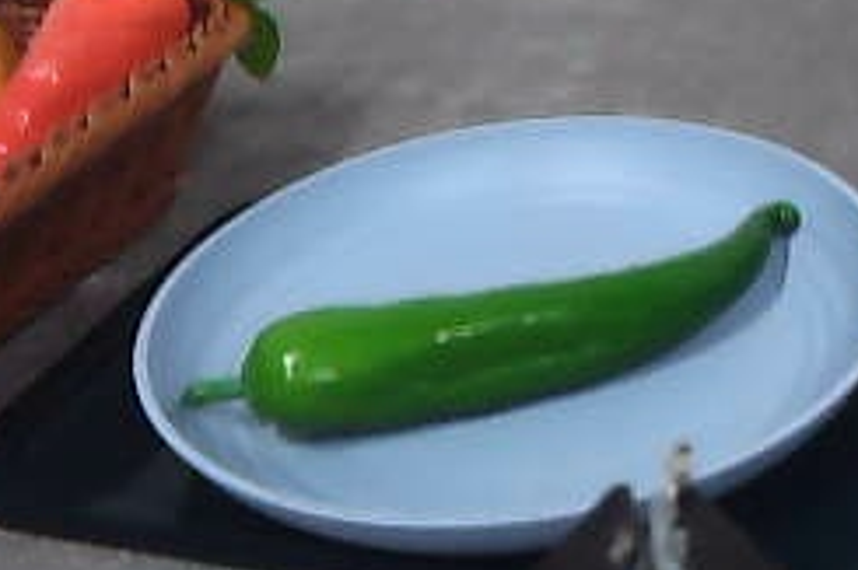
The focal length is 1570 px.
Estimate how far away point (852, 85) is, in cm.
58.4
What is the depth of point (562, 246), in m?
0.473
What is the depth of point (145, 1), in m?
0.510
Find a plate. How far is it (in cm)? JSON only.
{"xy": [558, 194], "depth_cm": 49.3}
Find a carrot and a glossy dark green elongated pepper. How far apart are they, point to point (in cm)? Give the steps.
Carrot: at (120, 8), depth ≈ 50.6 cm
Glossy dark green elongated pepper: at (464, 351), depth ≈ 39.2 cm
Gap in the image plane ≈ 15.9 cm
Depth gap = 50.6 − 39.2 = 11.4 cm
Distance = √(gap in the image plane² + depth gap²) = √(15.9² + 11.4²) = 19.6 cm
